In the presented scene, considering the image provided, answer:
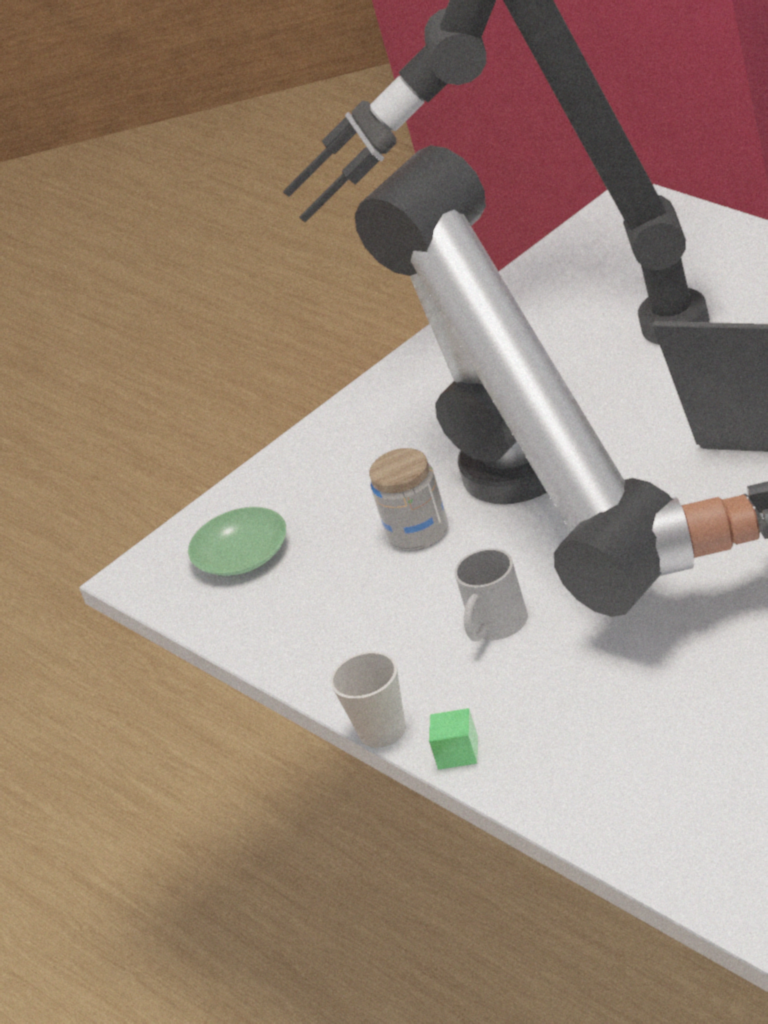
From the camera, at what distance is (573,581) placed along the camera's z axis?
299.9cm

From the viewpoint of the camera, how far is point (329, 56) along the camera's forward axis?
5722 mm

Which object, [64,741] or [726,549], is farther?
[64,741]

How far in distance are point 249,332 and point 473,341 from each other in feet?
6.630

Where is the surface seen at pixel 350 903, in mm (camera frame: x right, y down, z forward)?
(-47, 544, 3835)

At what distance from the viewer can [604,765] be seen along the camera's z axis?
291.3 cm

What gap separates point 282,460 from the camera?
137.74 inches

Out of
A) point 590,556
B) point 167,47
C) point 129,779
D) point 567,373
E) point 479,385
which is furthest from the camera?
point 167,47

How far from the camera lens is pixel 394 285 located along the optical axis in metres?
5.060

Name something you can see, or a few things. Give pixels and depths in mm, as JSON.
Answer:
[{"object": "cube", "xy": [453, 738], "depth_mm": 2942}, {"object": "mug", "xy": [490, 595], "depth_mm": 3078}]

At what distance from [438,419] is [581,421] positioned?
0.308m

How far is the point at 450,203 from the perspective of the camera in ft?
10.247

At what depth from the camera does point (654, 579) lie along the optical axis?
2977mm

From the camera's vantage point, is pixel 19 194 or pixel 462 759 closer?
pixel 462 759

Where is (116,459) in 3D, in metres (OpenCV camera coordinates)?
(-0.469, -0.092, 4.841)

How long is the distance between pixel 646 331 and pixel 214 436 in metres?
1.478

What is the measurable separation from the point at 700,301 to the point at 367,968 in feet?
3.310

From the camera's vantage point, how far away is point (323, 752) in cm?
409.7
